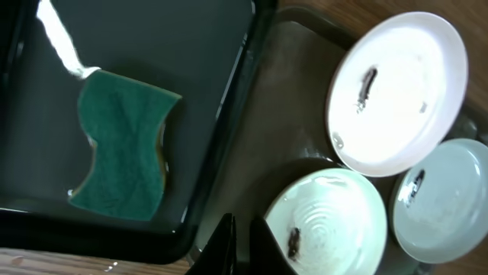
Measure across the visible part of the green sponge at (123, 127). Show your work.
Actual size ≈ 11.5 cm
Edge pixels: (108, 215), (132, 79)
Size in the image = √((132 - 108)² + (215 - 79)²) = 138 px
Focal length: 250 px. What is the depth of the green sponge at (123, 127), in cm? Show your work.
Depth = focal length × actual size / size in the image = 250 × 11.5 / 138 = 20.8 cm
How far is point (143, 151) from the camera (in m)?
0.205
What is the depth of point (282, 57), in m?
0.256
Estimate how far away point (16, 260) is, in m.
0.220
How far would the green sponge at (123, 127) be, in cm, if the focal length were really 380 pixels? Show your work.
Depth = focal length × actual size / size in the image = 380 × 11.5 / 138 = 31.7 cm
